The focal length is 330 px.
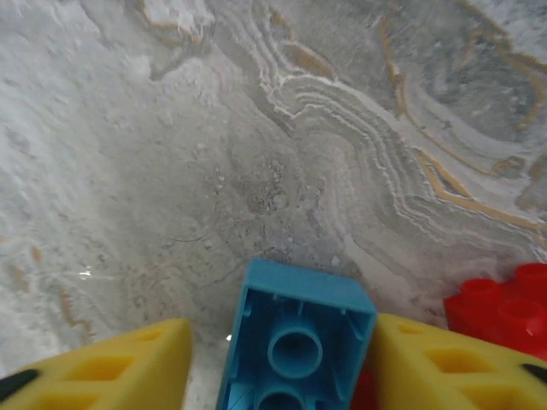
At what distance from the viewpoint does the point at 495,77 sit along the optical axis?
92 millimetres

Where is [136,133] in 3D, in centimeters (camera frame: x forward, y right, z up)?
(9.4, -3.9, 2.0)

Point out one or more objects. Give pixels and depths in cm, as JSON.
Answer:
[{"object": "blue brick", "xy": [296, 341], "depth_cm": 8.5}]

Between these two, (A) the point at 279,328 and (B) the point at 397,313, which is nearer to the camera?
(A) the point at 279,328

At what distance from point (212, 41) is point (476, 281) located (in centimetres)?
10.0

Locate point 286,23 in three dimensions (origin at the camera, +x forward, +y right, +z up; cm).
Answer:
(9.0, 0.3, 4.9)

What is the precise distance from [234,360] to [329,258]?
0.127 ft

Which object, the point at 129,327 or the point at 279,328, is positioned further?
the point at 129,327

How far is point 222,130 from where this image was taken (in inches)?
3.69

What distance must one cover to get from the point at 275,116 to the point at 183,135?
26 millimetres

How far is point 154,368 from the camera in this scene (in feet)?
0.217

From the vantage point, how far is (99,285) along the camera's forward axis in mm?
99

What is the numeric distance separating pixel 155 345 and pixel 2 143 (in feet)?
0.241

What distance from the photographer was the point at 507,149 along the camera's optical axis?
95 millimetres

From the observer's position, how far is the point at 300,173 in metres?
0.095

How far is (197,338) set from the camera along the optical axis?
0.102 metres

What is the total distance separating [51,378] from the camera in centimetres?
6.1
